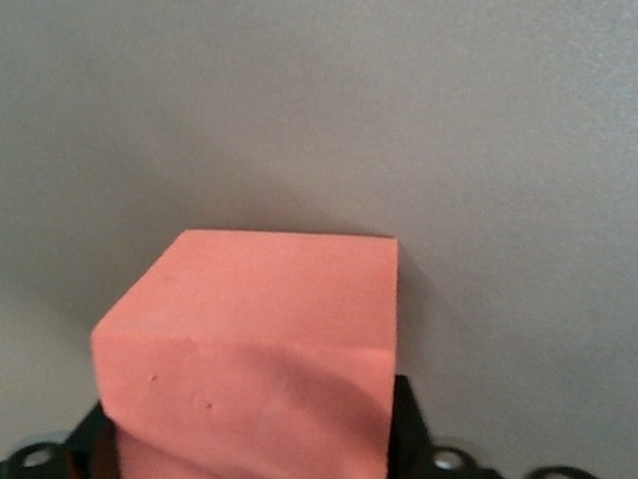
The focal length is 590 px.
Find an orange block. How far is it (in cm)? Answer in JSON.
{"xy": [246, 356], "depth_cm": 11.5}
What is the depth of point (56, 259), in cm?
18.7
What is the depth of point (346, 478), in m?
0.120
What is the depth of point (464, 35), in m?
0.145
